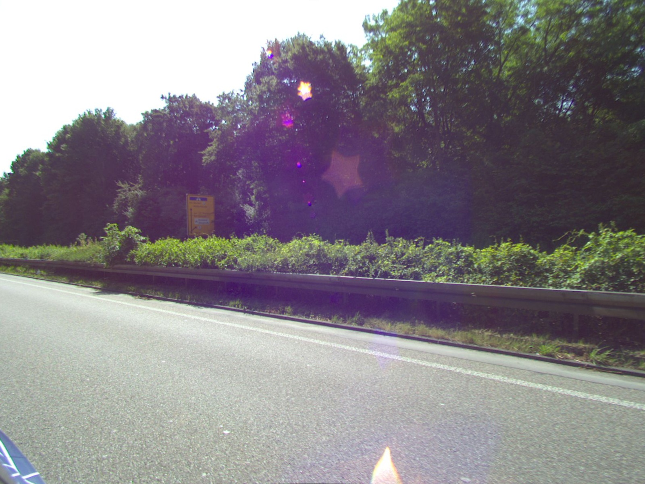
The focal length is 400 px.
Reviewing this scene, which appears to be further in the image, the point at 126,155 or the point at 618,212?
the point at 126,155

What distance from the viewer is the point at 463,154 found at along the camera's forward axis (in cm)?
2829

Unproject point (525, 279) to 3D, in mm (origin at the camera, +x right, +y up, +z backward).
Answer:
(3080, -549, -6157)

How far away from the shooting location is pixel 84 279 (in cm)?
1661

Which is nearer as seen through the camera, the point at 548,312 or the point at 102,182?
the point at 548,312

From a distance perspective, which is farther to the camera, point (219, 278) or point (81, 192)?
point (81, 192)

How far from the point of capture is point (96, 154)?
60.9 m

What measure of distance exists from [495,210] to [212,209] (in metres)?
27.9

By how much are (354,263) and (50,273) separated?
62.6ft

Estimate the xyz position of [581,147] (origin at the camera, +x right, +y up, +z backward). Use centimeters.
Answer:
(1370, 488, -2145)

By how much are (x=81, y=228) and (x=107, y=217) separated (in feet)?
36.1

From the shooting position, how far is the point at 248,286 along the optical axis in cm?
988

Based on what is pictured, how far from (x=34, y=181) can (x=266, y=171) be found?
6702cm

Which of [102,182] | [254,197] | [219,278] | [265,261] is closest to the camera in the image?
[265,261]

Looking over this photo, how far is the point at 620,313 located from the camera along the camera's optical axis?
4.99 m

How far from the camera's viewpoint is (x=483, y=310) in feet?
22.3

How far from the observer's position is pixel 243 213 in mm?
39566

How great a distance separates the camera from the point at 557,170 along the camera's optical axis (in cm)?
2066

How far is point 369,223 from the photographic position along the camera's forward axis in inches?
1107

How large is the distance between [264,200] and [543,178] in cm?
2768

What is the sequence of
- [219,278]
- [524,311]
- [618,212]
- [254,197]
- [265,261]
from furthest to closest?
1. [254,197]
2. [618,212]
3. [219,278]
4. [265,261]
5. [524,311]

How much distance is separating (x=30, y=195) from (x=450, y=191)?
80.9 metres

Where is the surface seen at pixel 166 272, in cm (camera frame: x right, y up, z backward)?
(-473, -91, -1212)
